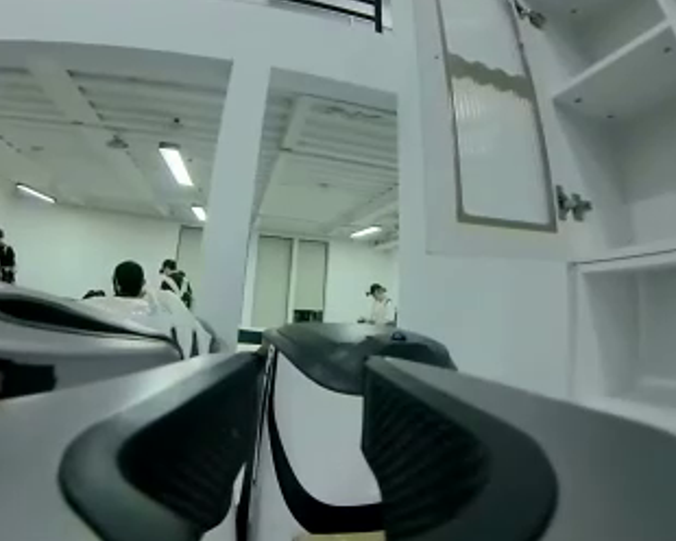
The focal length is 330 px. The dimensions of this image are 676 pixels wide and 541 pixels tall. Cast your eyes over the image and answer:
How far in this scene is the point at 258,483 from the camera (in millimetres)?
913

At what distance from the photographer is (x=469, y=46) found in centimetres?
48.0

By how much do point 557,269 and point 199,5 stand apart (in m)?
2.056

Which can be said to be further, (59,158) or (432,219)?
(59,158)

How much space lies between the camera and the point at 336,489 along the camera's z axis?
30.27 inches

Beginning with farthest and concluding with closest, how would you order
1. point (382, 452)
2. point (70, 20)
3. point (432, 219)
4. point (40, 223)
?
point (40, 223), point (70, 20), point (432, 219), point (382, 452)

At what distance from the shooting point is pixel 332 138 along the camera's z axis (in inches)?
105.79

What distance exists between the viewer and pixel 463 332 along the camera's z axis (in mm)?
1181

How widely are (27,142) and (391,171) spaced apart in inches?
167.42

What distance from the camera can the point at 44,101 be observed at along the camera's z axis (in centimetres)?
193.7

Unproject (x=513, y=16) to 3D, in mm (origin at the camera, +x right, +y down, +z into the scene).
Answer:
(392, -515, 525)

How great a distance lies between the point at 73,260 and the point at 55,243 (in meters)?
0.457

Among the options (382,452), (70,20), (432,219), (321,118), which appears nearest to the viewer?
(382,452)

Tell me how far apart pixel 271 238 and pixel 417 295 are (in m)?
4.689

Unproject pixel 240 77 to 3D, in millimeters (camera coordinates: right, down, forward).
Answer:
(-493, -973, 1432)

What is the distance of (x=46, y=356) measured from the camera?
9.4cm

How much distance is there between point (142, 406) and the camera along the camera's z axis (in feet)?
0.226

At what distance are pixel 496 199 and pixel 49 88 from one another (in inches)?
116.21

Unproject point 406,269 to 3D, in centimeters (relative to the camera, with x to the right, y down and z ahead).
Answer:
(33.4, -0.1, 160.9)

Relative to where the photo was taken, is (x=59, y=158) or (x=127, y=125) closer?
(x=127, y=125)

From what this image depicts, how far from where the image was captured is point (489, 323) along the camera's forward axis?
105.3cm

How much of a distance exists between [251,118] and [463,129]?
1283mm

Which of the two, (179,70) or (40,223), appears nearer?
(179,70)
